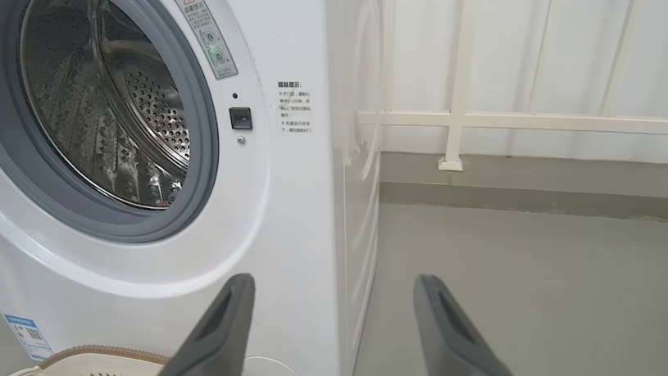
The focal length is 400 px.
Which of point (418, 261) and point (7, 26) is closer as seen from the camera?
point (7, 26)

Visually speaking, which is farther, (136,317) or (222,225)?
(136,317)

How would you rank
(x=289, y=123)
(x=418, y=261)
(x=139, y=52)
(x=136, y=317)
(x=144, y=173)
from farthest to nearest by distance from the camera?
(x=418, y=261)
(x=139, y=52)
(x=144, y=173)
(x=136, y=317)
(x=289, y=123)

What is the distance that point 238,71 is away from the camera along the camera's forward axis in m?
0.387

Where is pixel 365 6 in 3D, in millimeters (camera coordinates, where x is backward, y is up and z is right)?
(-495, 212, 37)

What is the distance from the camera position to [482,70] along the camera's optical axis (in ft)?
3.877

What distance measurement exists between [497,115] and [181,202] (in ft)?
3.193

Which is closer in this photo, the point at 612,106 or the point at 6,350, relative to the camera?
the point at 6,350

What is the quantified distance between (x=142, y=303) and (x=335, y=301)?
0.907 feet

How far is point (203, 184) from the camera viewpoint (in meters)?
0.449

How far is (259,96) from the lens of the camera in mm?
388

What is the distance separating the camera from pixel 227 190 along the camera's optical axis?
449 mm

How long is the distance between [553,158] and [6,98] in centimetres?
138.5

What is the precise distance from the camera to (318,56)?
34.9cm

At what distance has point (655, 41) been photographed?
1.055m

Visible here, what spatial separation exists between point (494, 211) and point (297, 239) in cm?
88.1

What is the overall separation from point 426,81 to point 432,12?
0.589ft

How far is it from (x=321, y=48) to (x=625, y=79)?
1.102m

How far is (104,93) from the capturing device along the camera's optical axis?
77.1 cm

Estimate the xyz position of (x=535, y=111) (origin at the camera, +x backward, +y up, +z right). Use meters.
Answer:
(-1.180, 0.213, 0.565)

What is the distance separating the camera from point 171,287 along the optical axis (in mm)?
527

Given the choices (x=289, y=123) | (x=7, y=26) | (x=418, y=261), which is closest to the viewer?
(x=289, y=123)

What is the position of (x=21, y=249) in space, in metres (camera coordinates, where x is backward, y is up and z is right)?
(-0.539, -0.085, -0.436)
